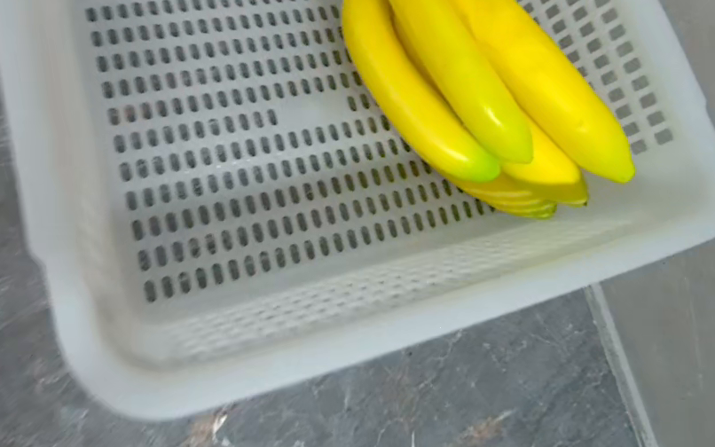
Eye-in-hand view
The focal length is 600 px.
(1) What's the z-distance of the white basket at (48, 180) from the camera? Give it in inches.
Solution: 7.9 in
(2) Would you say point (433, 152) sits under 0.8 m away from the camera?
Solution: yes
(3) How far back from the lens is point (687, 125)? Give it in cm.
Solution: 34.8 cm
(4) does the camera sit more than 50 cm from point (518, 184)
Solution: no
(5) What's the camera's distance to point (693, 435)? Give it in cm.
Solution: 45.4 cm
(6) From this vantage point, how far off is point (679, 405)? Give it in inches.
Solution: 17.8 in
